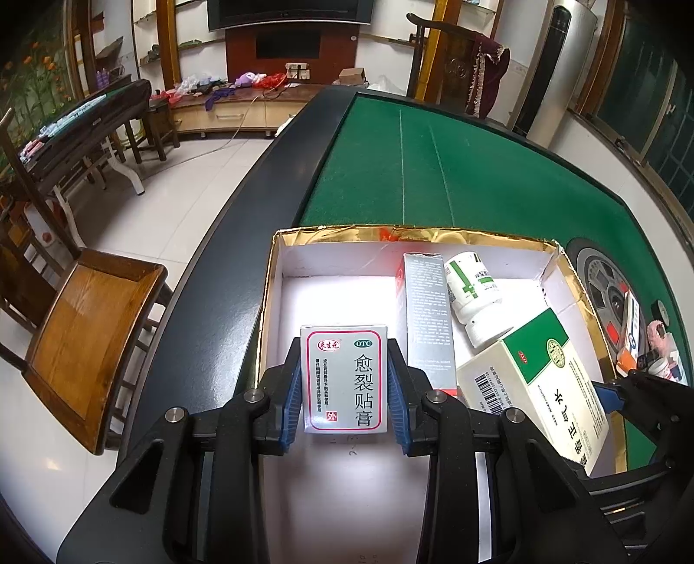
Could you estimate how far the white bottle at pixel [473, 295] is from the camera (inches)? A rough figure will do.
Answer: About 6 in from the camera.
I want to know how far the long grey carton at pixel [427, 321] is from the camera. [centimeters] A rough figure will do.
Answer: About 13 cm.
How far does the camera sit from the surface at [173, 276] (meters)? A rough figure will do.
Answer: The camera is 1.01 m from the surface at [173, 276].
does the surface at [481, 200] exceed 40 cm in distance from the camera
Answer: no
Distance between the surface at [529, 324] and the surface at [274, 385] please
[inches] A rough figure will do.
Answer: ~5 in
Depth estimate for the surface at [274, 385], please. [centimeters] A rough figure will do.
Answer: It's 8 cm away.
